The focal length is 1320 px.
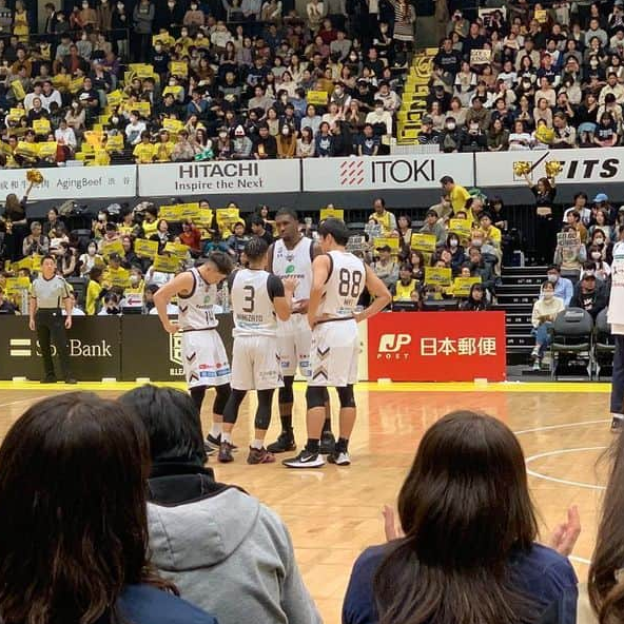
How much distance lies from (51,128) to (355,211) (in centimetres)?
686

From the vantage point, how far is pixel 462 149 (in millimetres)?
21686

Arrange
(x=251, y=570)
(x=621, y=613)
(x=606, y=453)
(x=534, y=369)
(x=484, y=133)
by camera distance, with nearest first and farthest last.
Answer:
(x=621, y=613) < (x=606, y=453) < (x=251, y=570) < (x=534, y=369) < (x=484, y=133)

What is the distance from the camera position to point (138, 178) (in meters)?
22.4

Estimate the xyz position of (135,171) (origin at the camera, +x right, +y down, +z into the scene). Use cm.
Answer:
(-303, -241, 2240)

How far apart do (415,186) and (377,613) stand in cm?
1869

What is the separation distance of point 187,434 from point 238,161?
1910 centimetres

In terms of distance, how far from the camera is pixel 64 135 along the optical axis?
24.2 meters

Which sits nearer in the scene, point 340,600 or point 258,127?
point 340,600

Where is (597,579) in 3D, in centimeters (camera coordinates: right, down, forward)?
(47, 45, 227)

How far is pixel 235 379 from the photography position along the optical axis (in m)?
10.1

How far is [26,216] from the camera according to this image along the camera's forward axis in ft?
74.0

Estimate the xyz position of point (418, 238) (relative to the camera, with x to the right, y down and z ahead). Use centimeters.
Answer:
(153, -105, 1896)

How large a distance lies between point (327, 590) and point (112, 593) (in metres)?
3.73

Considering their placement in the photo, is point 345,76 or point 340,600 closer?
point 340,600

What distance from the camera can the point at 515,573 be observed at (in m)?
2.93

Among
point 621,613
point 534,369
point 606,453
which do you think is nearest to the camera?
point 621,613

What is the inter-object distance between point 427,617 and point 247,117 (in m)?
21.8

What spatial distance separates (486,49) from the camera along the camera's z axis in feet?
81.0

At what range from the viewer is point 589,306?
1694 centimetres

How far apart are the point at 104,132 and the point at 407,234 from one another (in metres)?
7.70

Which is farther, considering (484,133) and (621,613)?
(484,133)

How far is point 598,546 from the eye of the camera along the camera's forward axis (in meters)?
2.34
